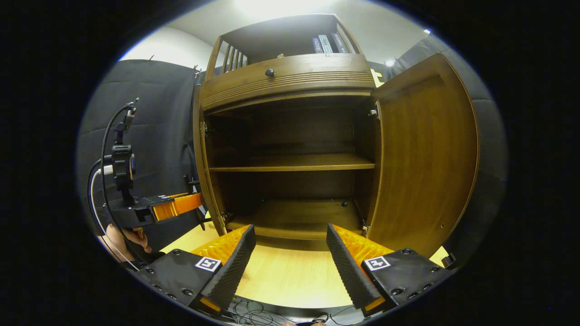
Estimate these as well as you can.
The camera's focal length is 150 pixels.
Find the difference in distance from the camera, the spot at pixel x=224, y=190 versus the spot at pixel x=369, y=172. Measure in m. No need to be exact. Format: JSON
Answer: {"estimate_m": 0.14}
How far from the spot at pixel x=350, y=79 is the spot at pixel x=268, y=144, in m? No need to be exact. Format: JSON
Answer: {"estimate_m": 0.55}
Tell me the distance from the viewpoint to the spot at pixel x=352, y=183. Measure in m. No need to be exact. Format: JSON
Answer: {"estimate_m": 0.72}
